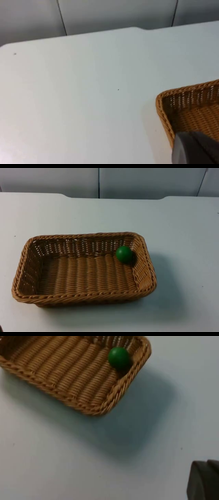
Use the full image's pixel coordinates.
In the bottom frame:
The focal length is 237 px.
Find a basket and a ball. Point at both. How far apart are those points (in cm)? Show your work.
Basket: at (108, 400), depth ≈ 38.6 cm
Ball: at (118, 357), depth ≈ 45.2 cm
Difference across the image ≈ 8.7 cm
Depth difference = 45.2 - 38.6 = 6.6 cm
Total distance = sqrt(difference across the image^2 + depth difference^2) = sqrt(8.7^2 + 6.6^2) = 10.9 cm
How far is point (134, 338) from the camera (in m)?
0.450
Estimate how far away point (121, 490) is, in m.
0.392
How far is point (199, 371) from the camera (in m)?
0.509
